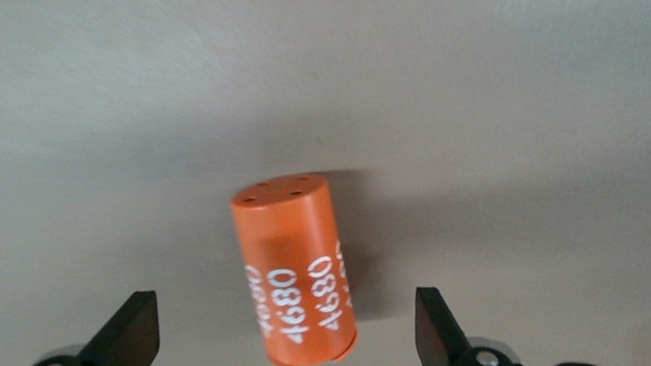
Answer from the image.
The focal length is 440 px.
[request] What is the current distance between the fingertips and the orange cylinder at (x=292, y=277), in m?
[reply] about 0.027 m
